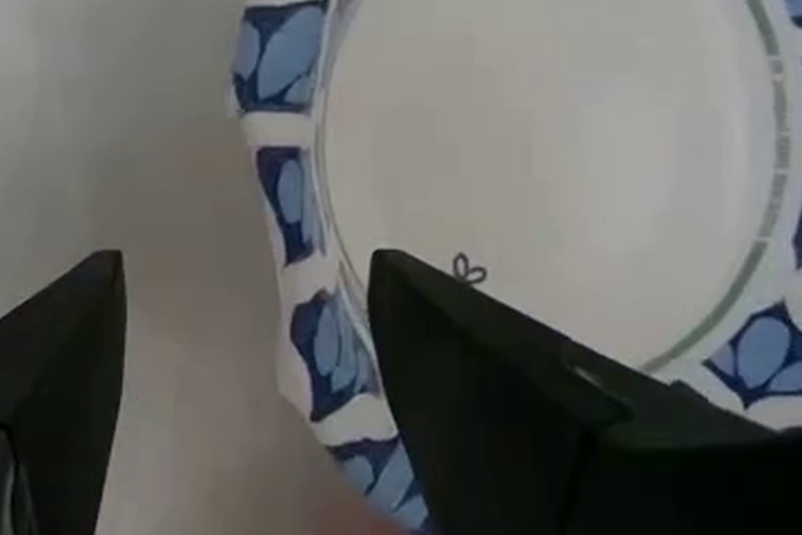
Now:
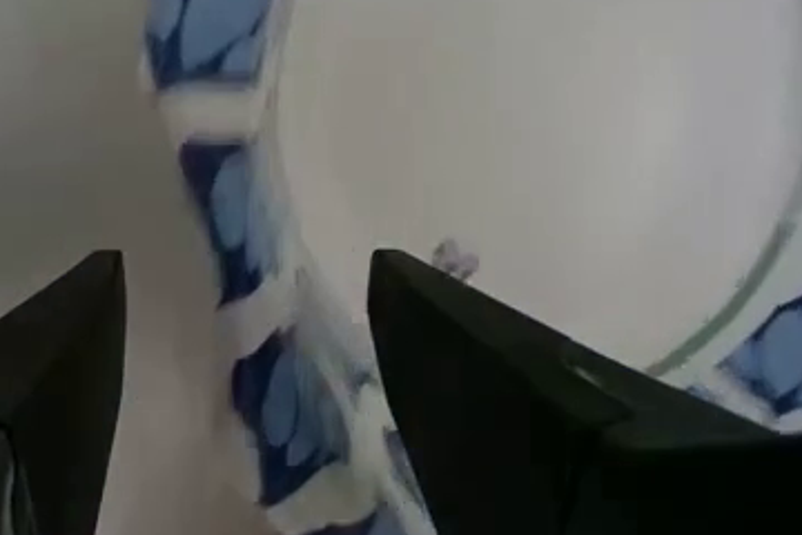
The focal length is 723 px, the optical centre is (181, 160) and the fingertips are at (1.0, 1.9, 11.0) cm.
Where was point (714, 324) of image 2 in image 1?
[701, 328]
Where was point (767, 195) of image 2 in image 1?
[737, 220]
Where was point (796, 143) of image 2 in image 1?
[762, 176]
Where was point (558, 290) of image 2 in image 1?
[565, 297]
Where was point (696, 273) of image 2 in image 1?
[682, 283]
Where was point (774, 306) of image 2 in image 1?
[749, 314]
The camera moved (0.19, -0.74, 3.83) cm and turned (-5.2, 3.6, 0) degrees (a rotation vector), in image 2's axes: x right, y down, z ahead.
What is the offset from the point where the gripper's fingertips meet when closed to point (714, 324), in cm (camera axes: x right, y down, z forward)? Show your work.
Same point in image 1: (701, 328)
Lens distortion: small
Corrected for the turn = (701, 328) rotated by (5.2, -3.6, 0) degrees = (627, 255)
Shift in x = 627 − 714 = -87 px
Pixels from centre = 627 − 181 = 446 px
Depth = (focal length × move right − pixels from centre × move ahead) ÷ shift = (723 × 0.19 − 446 × 3.83) ÷ (-87) = (137.37 − 1708.18) ÷ (-87) = -1570.81 ÷ (-87) = 18.1 cm
Right of the camera ≈ 13.6 cm
Down from the camera ≈ 4.1 cm
From the fingertips = (right, down, depth) − fingertips = (13.6, 4.1, 18.1) − (1.0, 1.9, 11.0) = (12.6, 2.2, 7.1) cm
If I closed now, would that point be between the fingertips? no
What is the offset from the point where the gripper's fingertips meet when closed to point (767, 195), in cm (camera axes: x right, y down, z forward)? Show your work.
Same point in image 1: (737, 220)
Lens distortion: small
Corrected for the turn = (737, 220) rotated by (5.2, -3.6, 0) degrees = (666, 153)
Shift in x = 666 − 767 = -101 px
Pixels from centre = 666 − 181 = 485 px
Depth = (focal length × move right − pixels from centre × move ahead) ÷ shift = (723 × 0.19 − 485 × 3.83) ÷ (-101) = (137.37 − 1857.55) ÷ (-101) = -1720.18 ÷ (-101) = 17.0 cm
Right of the camera ≈ 14.0 cm
Down from the camera ≈ 0.8 cm
From the fingertips = (right, down, depth) − fingertips = (14.0, 0.8, 17.0) − (1.0, 1.9, 11.0) = (13.0, -1.1, 6.0) cm
If I closed now, would that point be between the fingertips? no
